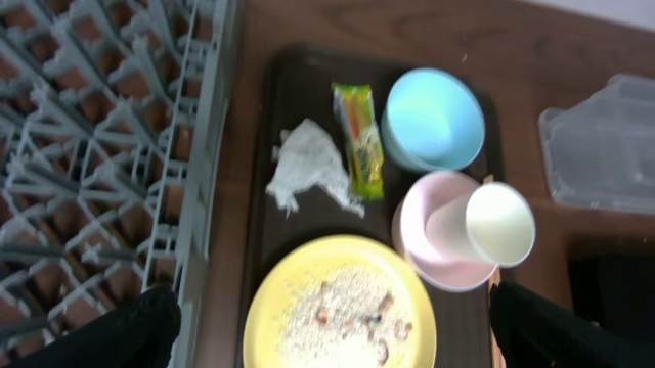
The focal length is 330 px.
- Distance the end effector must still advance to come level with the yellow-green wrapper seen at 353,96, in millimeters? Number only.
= 316
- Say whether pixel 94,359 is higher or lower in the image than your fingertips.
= Lower.
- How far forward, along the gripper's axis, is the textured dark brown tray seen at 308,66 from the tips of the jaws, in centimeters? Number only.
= 33.7
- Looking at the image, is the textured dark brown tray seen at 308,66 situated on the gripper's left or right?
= left
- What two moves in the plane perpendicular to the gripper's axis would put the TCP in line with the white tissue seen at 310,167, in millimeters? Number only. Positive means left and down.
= (19, 58)
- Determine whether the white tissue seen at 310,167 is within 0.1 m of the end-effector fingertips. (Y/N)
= N.
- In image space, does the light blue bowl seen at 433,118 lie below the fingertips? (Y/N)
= N.
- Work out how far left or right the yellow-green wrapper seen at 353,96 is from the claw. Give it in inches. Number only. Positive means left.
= -1.1
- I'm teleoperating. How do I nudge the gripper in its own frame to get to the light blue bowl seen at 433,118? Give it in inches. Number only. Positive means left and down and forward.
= (-5.1, 1.4, 13.3)
